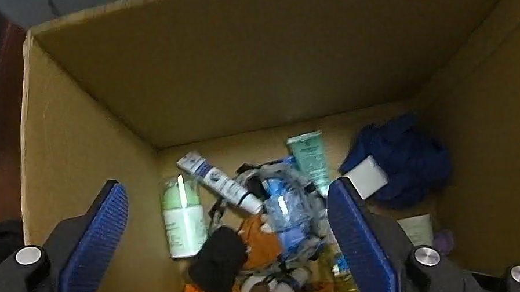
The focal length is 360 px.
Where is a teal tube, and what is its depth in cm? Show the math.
Location: (308, 153)
Endpoints: (302, 133), (320, 194)
Apparent size = √((320 − 302)² + (194 − 133)²) = 64 px
Physical size ≈ 8.0 cm
Depth = focal length × physical size / apparent size = 360 × 8.0 / 64 = 45.0 cm
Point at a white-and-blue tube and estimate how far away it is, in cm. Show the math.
Location: (220, 181)
Endpoints: (182, 157), (261, 214)
Apparent size = √((261 − 182)² + (214 − 157)²) = 97 px
Physical size ≈ 12.1 cm
Depth = focal length × physical size / apparent size = 360 × 12.1 / 97 = 44.9 cm
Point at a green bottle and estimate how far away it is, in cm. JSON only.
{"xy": [181, 219], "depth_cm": 38.8}
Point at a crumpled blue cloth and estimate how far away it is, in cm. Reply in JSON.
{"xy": [407, 161], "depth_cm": 37.7}
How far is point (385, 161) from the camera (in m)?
0.39
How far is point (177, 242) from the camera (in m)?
0.38
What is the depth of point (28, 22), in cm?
28.6
